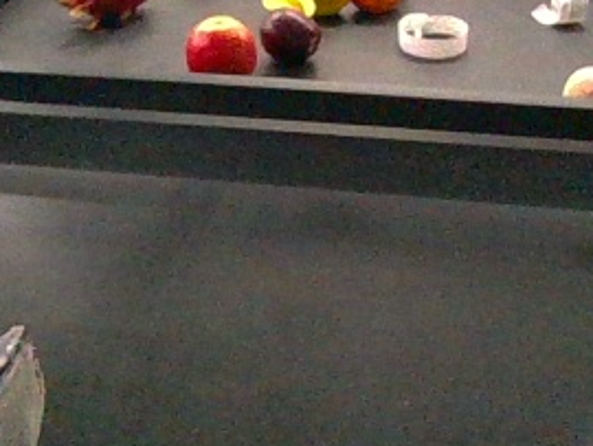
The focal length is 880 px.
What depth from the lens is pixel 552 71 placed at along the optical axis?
115.9cm

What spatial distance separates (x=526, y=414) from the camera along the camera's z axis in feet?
2.211

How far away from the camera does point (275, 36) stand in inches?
46.60

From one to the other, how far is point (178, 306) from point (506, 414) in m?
0.297

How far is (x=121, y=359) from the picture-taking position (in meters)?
0.740

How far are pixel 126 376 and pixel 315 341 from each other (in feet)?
0.518

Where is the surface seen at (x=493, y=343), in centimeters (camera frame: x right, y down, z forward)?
(16.4, 10.0, 73.8)

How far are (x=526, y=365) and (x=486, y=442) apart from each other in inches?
3.61

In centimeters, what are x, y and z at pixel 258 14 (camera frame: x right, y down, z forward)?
(-6.0, -32.4, 133.8)

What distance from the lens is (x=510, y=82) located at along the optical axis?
1.139 m

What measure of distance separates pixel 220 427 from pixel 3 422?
1.976ft

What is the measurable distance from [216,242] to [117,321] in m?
0.134

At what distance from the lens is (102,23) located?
1315mm

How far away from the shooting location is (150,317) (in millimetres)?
781

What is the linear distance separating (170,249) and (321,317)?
17.7 centimetres

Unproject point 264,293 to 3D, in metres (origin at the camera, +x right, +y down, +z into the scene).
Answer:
(-0.029, 0.062, 0.801)

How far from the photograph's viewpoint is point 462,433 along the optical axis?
0.662 metres

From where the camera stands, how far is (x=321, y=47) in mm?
1240
